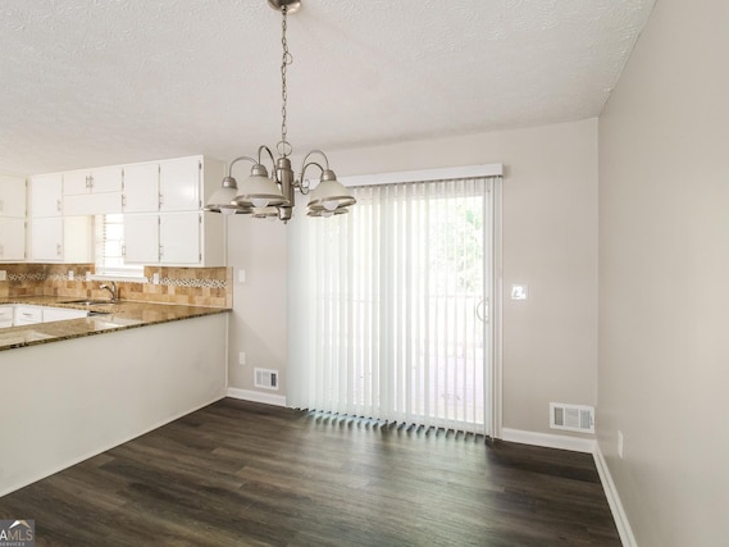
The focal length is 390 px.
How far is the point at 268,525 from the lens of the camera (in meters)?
2.09

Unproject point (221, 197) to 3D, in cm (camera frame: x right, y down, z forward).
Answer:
(-64, -34, 177)

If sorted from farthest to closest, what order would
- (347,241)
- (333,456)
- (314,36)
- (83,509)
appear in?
(347,241) → (333,456) → (83,509) → (314,36)

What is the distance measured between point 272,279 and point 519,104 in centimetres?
262

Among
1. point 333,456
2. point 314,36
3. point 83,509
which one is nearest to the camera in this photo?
point 314,36

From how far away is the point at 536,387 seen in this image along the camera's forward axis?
302cm

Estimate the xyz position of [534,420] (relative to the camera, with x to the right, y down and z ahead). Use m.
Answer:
(1.31, 1.13, 3.03)

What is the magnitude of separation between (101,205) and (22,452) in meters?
2.73

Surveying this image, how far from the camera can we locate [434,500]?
2305mm

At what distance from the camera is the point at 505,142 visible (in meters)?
3.08

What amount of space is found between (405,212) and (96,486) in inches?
113

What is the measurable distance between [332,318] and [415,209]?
48.3 inches

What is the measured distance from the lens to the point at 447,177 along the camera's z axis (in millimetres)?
3144

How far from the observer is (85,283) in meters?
4.98

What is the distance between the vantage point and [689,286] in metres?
1.27

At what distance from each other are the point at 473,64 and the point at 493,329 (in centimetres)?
190

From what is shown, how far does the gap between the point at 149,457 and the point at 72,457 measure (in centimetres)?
49

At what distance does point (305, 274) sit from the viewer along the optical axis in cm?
369

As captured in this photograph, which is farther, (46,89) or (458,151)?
(458,151)

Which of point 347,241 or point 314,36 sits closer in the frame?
point 314,36

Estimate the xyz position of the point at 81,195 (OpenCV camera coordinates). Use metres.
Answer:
(-3.17, -0.88, 4.41)

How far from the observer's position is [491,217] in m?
3.08

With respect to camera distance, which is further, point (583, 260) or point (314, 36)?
point (583, 260)
